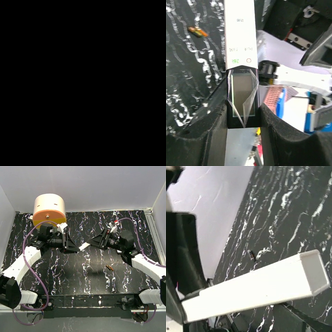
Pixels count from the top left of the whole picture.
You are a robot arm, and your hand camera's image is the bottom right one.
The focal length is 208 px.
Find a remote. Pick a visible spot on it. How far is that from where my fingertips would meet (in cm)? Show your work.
Where the fingertips would meet: at (215, 304), depth ≈ 14.9 cm
Remote: at (253, 289), depth ≈ 13.4 cm
Forward = object depth − fingertip depth = 13.4 − 14.9 = -1.5 cm
Right of the fingertips ≈ 2.5 cm
Down from the fingertips ≈ -1.1 cm
Total distance = √(forward² + right² + down²) = √((-1.5)² + 2.5² + (-1.1)²) = 3.1 cm
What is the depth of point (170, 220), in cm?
24.2
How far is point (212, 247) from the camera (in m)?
0.795
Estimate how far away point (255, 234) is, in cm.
59.4
